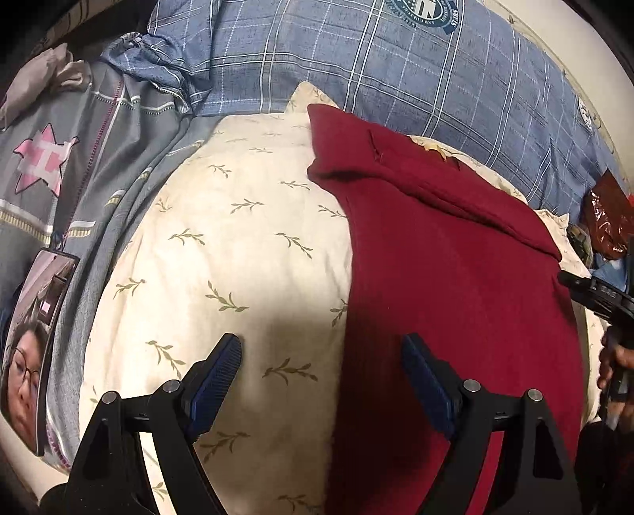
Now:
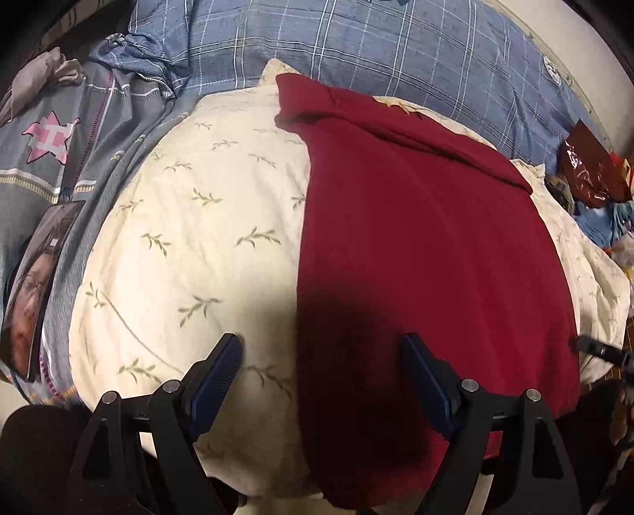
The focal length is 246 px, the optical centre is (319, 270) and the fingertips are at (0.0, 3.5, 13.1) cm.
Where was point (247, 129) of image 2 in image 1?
[273, 181]
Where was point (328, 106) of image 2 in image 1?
[371, 159]
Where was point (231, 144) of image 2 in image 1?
[254, 206]
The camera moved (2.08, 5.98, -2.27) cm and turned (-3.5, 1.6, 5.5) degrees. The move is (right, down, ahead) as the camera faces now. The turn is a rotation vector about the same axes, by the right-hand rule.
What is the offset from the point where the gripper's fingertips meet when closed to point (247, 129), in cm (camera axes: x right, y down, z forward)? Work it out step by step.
Match in image 1: (273, 181)
Lens distortion: too large to triangulate
Depth by eye: about 21.0 cm
Right of the camera: about -7.2 cm
Down from the camera: about -14.2 cm
Offset = (right, down, depth) - fingertips = (-7.2, -14.2, 21.0) - (0.0, 3.5, 13.1) = (-7.2, -17.7, 7.9) cm
Would closing now pinch that exact spot? no
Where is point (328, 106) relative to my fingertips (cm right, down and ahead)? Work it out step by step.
Match in image 1: (371, 159)
Lens distortion: too large to triangulate
Depth by eye: about 22.1 cm
Right of the camera: about 1.0 cm
Down from the camera: about -17.6 cm
Offset = (right, down, depth) - fingertips = (1.0, -17.6, 22.1) - (0.0, 3.5, 13.1) = (1.0, -21.1, 9.0) cm
Would closing now pinch that exact spot? no
